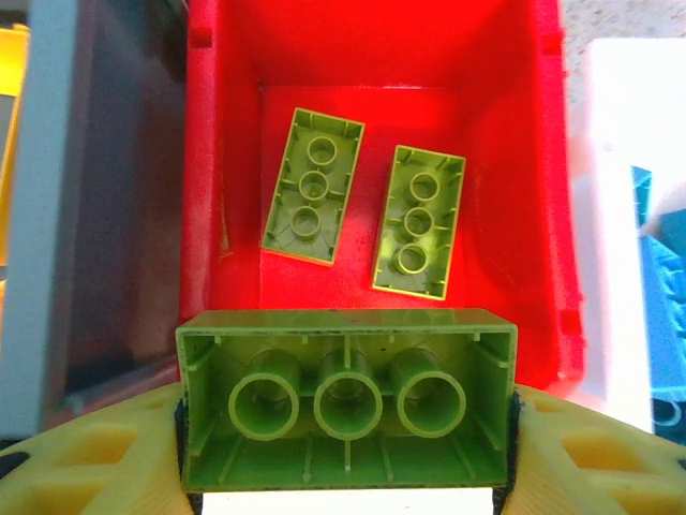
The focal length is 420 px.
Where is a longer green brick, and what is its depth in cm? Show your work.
Location: (415, 244)
Opposite edges: (408, 293), (429, 151)
Apparent size = √((429 - 408)² + (293 - 151)²) = 144 px
Real size ≈ 6.2 cm
Depth = focal length × real size / apparent size = 420 × 6.2 / 144 = 18.1 cm
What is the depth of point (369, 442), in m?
0.087
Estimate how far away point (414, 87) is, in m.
0.199
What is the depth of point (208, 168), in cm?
12.4
